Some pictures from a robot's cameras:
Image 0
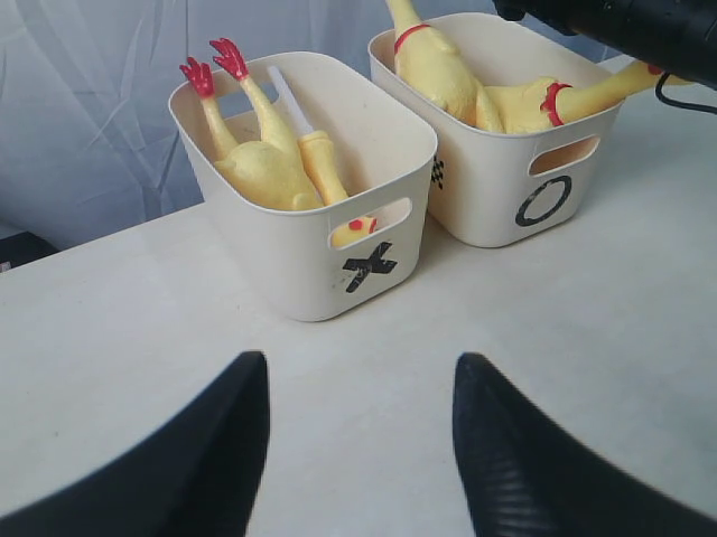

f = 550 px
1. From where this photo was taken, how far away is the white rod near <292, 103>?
58.0 cm.
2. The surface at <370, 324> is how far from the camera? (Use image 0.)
Roughly 51.2 cm from the viewpoint.
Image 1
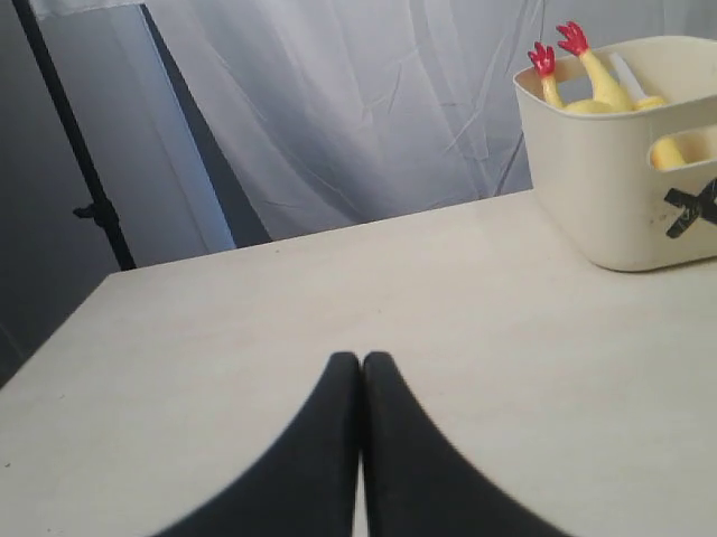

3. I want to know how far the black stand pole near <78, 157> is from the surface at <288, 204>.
That's roughly 34.6 cm.
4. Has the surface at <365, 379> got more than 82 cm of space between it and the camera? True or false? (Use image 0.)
false
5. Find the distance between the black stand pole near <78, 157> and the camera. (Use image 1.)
The camera is 79.3 cm from the black stand pole near <78, 157>.
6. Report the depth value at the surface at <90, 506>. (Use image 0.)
Looks like 6.4 cm.
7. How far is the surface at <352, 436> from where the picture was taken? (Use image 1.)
I'd say 8.7 cm.
